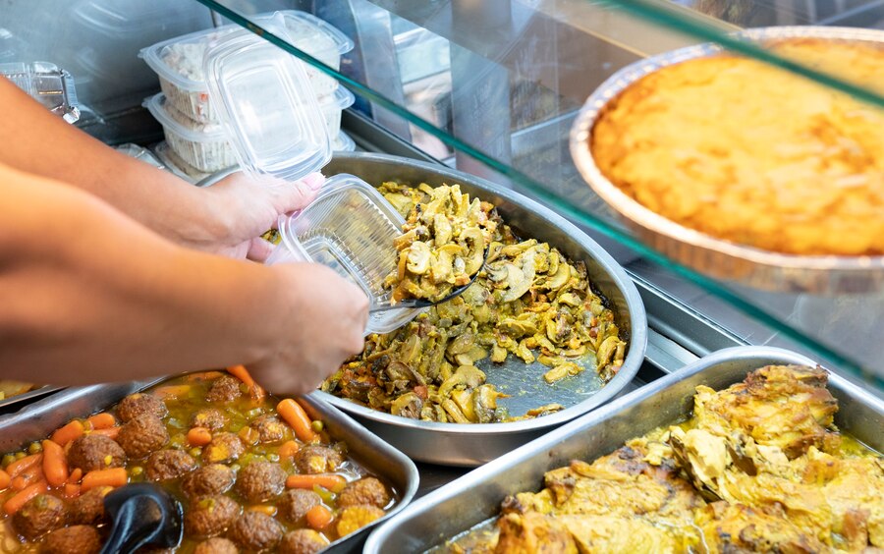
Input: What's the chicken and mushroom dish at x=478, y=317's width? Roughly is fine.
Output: 0.27 m.
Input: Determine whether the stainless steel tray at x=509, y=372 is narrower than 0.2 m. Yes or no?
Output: No.
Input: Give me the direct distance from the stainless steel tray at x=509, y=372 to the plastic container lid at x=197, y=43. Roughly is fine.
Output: 0.51 m.
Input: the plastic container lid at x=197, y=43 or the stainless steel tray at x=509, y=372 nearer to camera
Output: The stainless steel tray.
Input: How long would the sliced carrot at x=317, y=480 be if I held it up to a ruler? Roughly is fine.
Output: 0.05 m.
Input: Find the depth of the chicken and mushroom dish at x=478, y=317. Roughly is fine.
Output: 1.19 m.
